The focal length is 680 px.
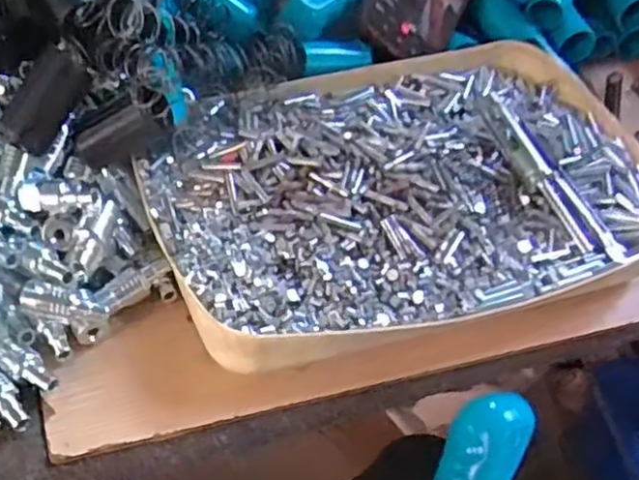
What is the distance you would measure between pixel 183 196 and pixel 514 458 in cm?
25.1

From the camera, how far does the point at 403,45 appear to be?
22.97 inches

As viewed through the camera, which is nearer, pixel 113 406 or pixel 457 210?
pixel 113 406

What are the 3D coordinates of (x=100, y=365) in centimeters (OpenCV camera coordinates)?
(-13.6, 7.8, 40.2)

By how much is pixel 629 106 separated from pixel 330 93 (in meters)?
0.28

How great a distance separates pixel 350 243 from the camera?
43.4cm

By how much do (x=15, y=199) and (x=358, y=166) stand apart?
0.727ft

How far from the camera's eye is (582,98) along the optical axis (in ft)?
1.89

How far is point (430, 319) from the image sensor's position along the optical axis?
0.41 m

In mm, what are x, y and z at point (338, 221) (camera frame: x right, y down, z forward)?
(9, -9, 439)

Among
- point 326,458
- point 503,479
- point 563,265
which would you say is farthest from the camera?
point 326,458

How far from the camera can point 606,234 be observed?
487mm

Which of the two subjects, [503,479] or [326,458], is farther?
[326,458]

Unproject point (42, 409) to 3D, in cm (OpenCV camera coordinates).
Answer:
(-16.6, 10.1, 37.9)

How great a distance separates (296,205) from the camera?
43.8cm

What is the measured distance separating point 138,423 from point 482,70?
39.3 centimetres

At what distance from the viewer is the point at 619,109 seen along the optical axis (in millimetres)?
665

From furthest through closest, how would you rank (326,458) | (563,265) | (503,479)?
(326,458) → (563,265) → (503,479)

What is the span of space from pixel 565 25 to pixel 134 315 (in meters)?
0.43

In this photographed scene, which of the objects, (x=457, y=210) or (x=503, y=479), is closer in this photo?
(x=503, y=479)

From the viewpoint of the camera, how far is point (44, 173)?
0.45m

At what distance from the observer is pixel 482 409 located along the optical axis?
39.2cm

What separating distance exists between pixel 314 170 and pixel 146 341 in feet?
0.50
